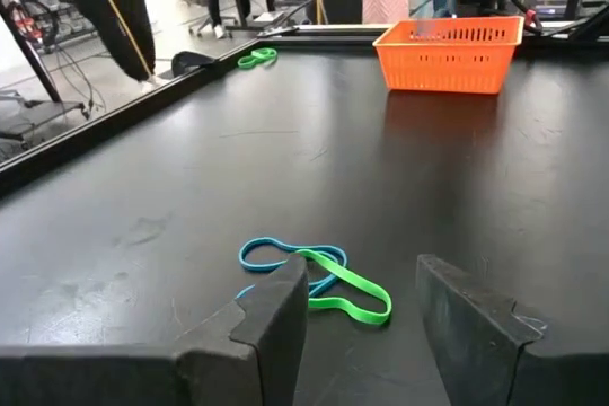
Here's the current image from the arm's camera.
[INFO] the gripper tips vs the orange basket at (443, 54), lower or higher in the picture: lower
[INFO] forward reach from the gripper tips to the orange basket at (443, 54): 31 centimetres
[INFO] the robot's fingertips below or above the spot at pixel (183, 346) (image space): above
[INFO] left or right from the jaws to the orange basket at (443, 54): right
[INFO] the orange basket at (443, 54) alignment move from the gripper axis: 11 centimetres to the right; 7 centimetres up
